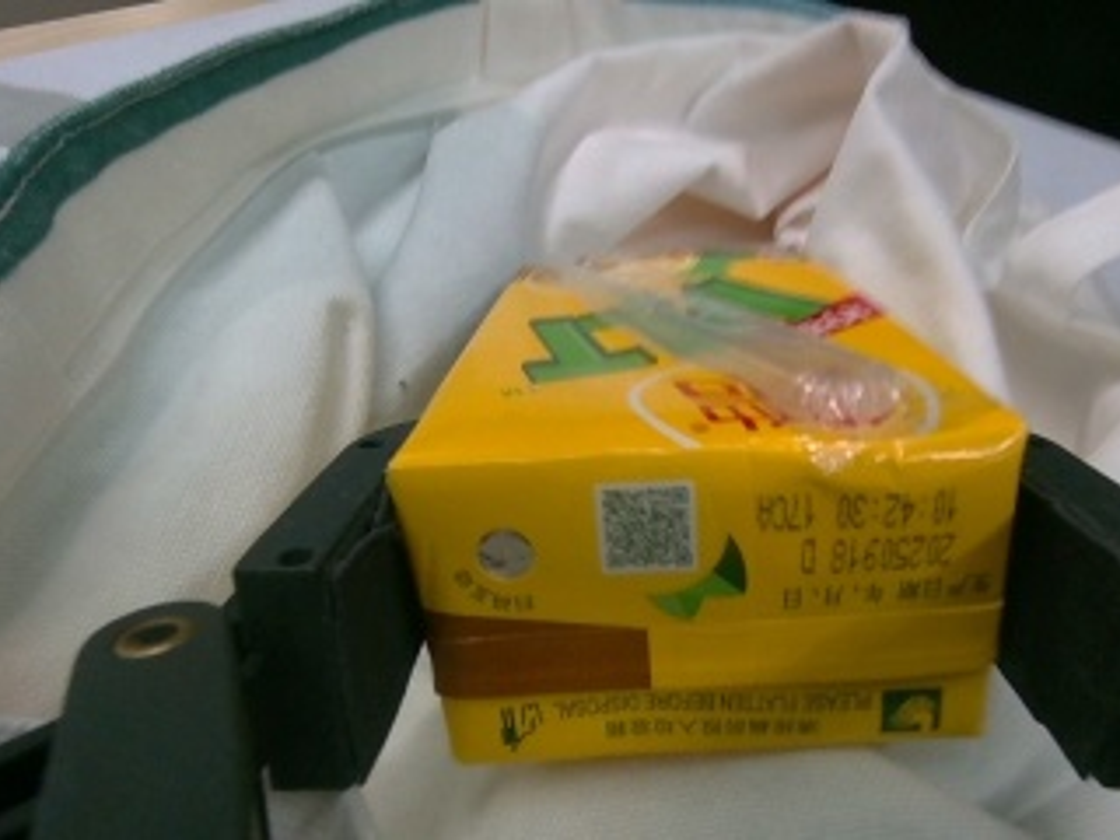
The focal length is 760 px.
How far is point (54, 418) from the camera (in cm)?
10.7
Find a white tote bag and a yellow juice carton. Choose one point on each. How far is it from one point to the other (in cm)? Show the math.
White tote bag: pixel (190, 299), depth ≈ 13.9 cm
Yellow juice carton: pixel (712, 568), depth ≈ 7.7 cm
Offset in the image plane ≈ 9.5 cm
Depth offset = 13.9 − 7.7 = 6.2 cm
Straight-line distance = √(offset in the image plane² + depth offset²) = √(9.5² + 6.2²) = 11.3 cm
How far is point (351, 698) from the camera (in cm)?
7.0
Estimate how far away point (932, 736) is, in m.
0.08
